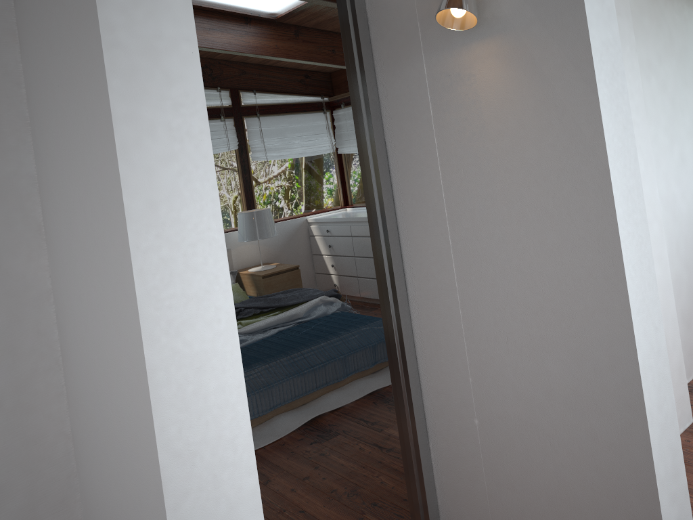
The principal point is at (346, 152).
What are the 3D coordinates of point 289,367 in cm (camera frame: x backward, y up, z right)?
(-364, -132, -35)

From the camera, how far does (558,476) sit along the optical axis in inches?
64.7

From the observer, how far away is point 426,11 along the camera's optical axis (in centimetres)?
185

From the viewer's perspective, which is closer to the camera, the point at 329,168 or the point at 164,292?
the point at 164,292

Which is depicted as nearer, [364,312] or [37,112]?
[37,112]

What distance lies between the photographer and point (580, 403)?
157 centimetres

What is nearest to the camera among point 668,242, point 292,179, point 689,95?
point 668,242

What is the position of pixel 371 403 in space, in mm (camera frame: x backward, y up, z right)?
(-3531, -1497, 152)

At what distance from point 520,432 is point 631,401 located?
390 mm

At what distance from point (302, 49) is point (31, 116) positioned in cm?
415

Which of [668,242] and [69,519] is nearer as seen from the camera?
[69,519]

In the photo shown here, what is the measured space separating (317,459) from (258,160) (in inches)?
153

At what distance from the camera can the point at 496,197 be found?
5.61 ft

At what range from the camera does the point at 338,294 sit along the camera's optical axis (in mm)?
4794

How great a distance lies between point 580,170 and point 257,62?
5.45 metres

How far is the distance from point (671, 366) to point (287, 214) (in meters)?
4.53

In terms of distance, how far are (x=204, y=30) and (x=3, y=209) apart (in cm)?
368

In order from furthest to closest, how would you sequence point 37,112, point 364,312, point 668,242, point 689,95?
point 364,312, point 689,95, point 668,242, point 37,112

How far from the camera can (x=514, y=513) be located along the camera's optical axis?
1774 mm

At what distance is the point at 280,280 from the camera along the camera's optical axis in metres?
5.64

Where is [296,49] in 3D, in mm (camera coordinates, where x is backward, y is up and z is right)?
(-5302, 931, -447)

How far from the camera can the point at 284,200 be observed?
6.67 meters

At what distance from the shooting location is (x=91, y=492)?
122cm
